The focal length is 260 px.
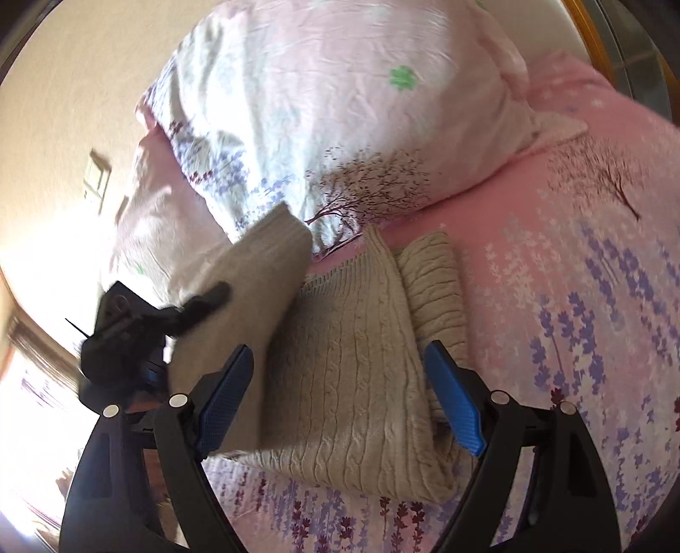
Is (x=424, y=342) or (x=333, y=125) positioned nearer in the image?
(x=424, y=342)

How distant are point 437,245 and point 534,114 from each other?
0.228m

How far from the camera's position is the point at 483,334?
0.509ft

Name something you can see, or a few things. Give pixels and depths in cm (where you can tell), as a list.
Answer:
- pink bedsheet [595, 264]
- tucked sleeve [434, 298]: 16.9 cm

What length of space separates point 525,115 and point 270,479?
462 mm

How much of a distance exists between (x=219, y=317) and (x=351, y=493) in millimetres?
160

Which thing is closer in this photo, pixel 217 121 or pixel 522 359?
pixel 522 359

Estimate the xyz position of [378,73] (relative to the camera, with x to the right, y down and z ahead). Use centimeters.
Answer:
(3.2, -17.1, 17.1)

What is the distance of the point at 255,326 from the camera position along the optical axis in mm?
184

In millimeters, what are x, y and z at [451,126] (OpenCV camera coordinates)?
(97, -130, 185)

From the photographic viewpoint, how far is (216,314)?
0.562 ft

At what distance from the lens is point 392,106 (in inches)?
7.27

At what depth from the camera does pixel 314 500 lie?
151mm

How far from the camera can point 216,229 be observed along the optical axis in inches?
14.83

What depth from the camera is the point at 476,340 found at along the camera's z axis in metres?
0.157

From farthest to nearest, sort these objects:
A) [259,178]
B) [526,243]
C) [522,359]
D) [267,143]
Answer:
[259,178] → [267,143] → [526,243] → [522,359]

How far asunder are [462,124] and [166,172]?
1.324ft

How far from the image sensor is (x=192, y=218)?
0.354 m
